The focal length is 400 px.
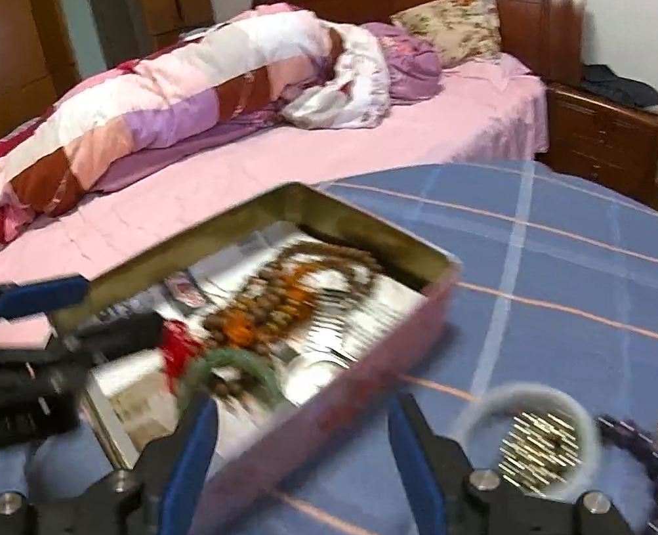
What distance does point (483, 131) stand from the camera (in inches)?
38.87

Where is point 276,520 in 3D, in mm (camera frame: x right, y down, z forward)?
(-22, 112, 152)

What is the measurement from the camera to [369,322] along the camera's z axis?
0.239 metres

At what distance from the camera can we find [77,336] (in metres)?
0.119

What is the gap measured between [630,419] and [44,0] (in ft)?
9.570

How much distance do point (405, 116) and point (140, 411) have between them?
3.358ft

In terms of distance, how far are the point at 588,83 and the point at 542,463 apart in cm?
178.1

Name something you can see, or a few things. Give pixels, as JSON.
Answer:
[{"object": "metal bead chain", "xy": [540, 450]}, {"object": "green bangle", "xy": [231, 362]}, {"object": "pale bangle", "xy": [533, 398]}]

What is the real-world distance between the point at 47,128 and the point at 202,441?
38.75 inches

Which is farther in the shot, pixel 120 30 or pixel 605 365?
pixel 120 30

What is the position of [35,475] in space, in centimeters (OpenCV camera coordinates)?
(-15.4, 10.8, 14.9)

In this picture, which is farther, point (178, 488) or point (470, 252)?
point (470, 252)

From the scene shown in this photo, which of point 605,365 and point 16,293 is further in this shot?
point 605,365

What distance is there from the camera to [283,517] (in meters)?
0.153

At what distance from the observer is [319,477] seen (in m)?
0.169

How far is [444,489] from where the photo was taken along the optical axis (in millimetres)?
72

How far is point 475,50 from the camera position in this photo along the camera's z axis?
4.523 feet

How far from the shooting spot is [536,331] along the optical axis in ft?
0.746
